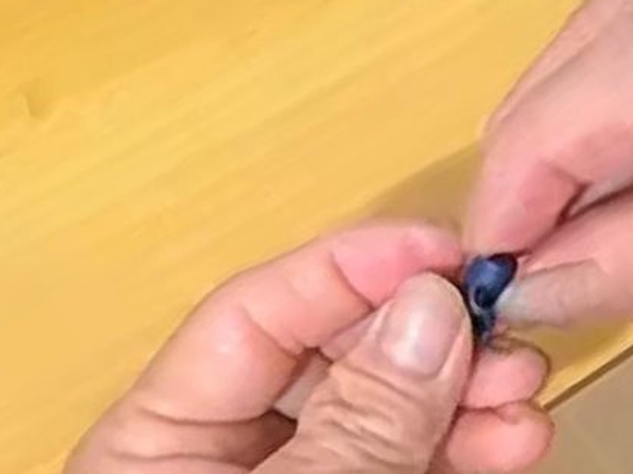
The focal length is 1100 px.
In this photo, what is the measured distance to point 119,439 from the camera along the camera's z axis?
0.20m

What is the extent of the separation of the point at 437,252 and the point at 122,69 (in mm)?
142

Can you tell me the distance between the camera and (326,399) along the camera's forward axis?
196mm

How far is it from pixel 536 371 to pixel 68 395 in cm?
12.7

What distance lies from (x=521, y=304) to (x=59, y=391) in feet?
0.44

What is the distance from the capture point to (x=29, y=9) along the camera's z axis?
31.5cm

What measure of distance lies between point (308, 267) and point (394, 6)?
0.14 meters

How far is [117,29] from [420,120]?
9.0 cm

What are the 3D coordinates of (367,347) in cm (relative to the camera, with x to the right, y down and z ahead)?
(0.9, 2.0, 19.6)

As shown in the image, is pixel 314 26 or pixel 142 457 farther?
pixel 314 26

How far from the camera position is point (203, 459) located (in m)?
0.20

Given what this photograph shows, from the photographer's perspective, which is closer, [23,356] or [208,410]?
[208,410]

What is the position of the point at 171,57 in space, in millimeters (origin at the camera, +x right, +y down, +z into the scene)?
(-41, -50, 308)

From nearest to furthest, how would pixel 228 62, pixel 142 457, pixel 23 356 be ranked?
pixel 142 457, pixel 23 356, pixel 228 62

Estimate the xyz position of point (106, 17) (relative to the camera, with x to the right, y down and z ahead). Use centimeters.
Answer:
(-6.0, -6.3, 31.4)

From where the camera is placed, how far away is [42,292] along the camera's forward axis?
27.9cm

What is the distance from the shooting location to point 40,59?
1.008ft

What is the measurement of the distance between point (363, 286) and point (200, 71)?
0.12m

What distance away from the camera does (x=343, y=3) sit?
12.37 inches

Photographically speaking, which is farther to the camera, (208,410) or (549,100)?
(208,410)

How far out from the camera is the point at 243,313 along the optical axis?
0.653ft

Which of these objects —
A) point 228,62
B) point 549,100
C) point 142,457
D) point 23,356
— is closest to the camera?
point 549,100

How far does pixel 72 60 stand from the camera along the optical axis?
1.008 ft
